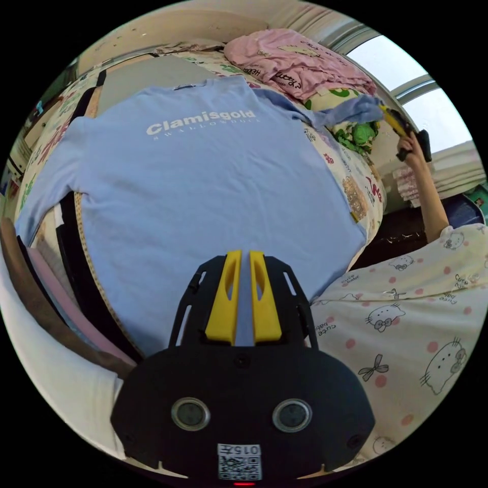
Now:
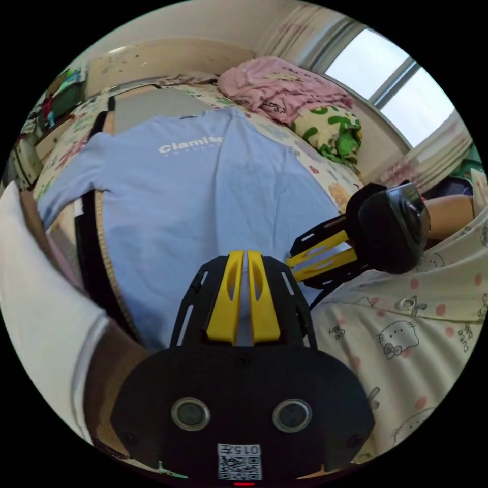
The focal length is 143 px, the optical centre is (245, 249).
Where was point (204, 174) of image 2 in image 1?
[200, 162]
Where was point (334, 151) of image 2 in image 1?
[349, 137]
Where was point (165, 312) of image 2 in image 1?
[162, 331]
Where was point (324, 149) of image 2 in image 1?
[340, 135]
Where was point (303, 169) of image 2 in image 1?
[317, 157]
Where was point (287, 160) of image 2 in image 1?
[301, 145]
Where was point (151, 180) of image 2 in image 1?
[135, 172]
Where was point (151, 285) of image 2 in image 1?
[145, 305]
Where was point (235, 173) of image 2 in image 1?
[239, 161]
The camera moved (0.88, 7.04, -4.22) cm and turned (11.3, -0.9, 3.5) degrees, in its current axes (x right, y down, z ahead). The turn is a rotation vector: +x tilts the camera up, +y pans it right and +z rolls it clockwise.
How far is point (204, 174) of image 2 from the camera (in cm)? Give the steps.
In image 1: (200, 162)
Lens distortion: too large to triangulate
Depth by eye: about 31.6 cm
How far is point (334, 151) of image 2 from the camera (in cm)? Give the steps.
In image 1: (349, 137)
Lens distortion: too large to triangulate
Depth by eye: about 78.7 cm
